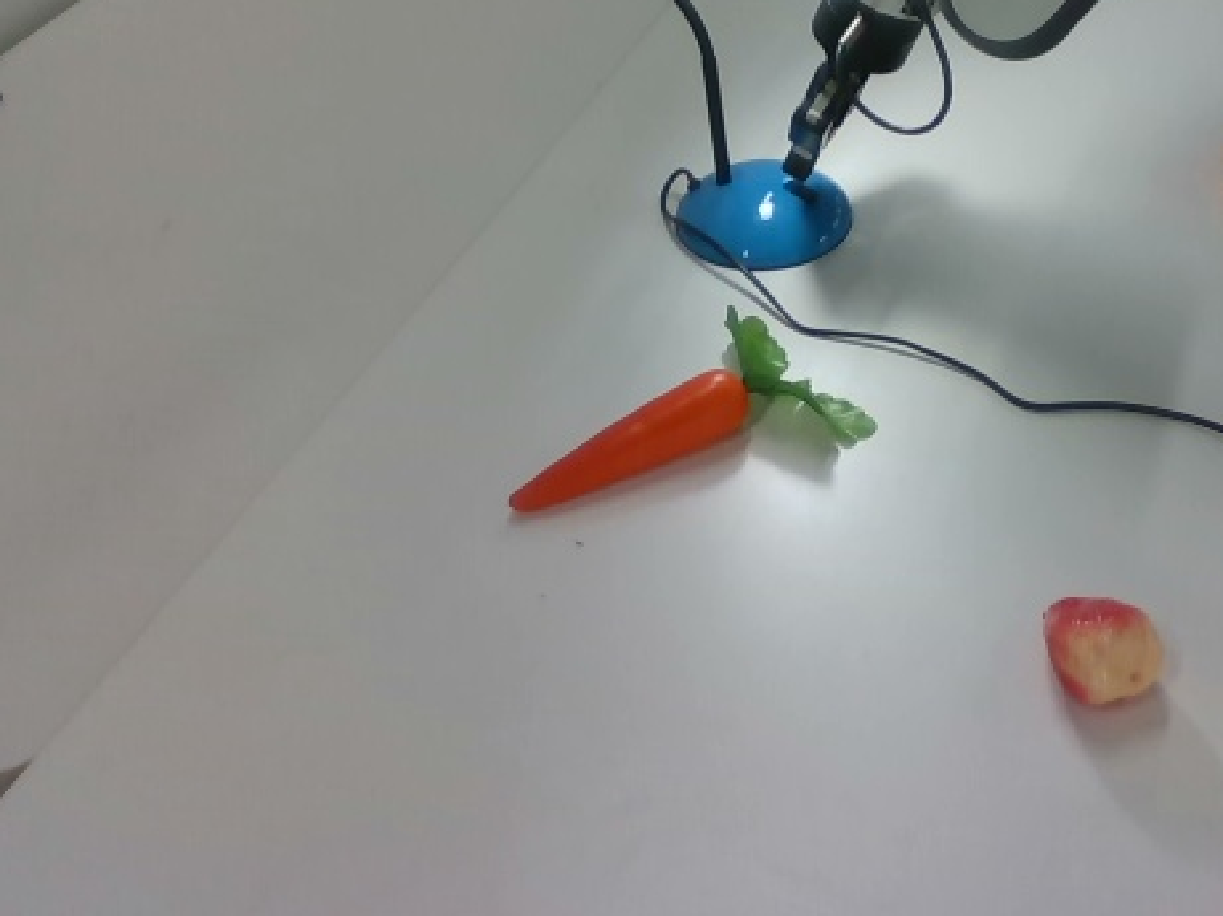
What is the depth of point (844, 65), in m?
1.135
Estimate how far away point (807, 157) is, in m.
1.218
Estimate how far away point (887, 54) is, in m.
1.130
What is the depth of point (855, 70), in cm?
113.6
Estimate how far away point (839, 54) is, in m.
1.132
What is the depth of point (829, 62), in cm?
114.0
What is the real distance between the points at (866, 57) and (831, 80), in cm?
3.3
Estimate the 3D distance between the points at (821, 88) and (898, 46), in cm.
6.4
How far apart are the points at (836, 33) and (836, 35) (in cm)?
0.2
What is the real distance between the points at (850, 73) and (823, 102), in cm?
2.9
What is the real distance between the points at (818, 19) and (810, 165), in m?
0.132
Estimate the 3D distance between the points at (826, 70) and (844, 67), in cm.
1.5
